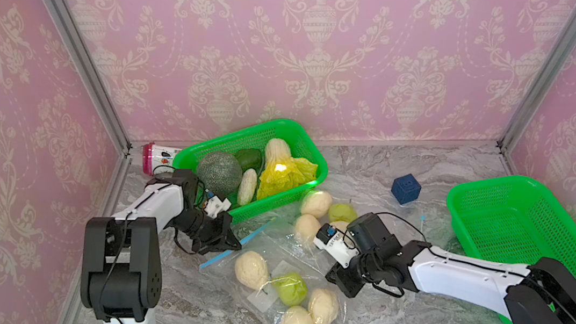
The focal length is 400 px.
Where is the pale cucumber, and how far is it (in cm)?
(247, 186), 107.2 cm
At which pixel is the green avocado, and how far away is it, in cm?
(253, 158), 111.6 cm
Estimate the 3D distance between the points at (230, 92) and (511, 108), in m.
0.812
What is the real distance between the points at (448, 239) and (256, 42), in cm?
69.7
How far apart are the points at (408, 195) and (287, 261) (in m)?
0.375
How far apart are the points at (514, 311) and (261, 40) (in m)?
0.798
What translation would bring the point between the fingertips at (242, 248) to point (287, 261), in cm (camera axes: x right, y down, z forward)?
10.8, 2.8, -1.7
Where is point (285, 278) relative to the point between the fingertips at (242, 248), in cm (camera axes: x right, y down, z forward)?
10.3, 5.3, -7.6
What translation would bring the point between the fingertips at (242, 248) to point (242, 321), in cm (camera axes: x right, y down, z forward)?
0.8, 15.3, -5.6
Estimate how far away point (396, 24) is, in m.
0.954
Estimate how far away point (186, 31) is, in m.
0.971
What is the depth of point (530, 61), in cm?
103.7
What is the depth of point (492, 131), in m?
1.233
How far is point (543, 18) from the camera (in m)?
0.941
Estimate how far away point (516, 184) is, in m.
1.011
